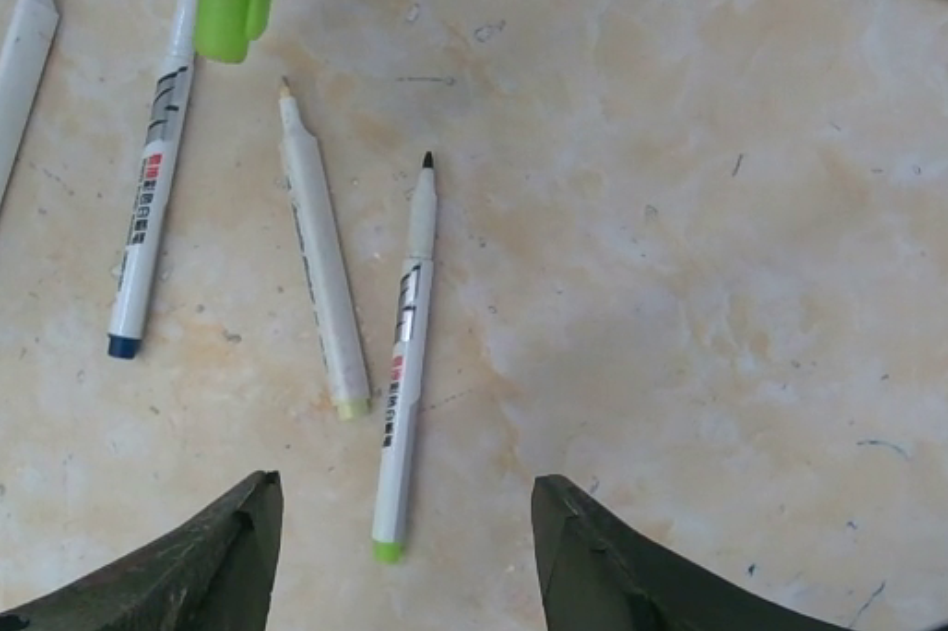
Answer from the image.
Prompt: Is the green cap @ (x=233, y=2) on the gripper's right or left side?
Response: left

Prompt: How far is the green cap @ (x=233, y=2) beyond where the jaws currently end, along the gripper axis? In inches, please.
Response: 2.5

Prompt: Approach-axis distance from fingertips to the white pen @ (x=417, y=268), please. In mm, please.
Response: 99

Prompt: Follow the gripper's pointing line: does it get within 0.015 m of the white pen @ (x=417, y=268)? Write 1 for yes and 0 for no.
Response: 0

